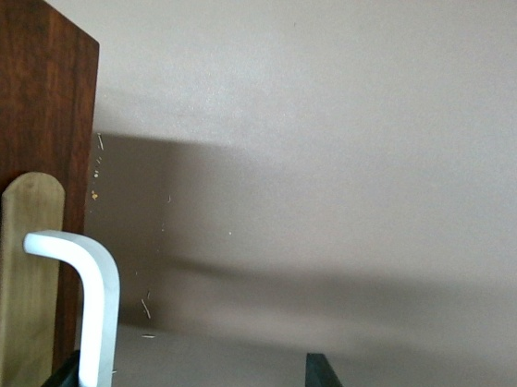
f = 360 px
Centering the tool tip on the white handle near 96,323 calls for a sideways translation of 3.4cm to the left.
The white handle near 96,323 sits 12.6cm from the camera.
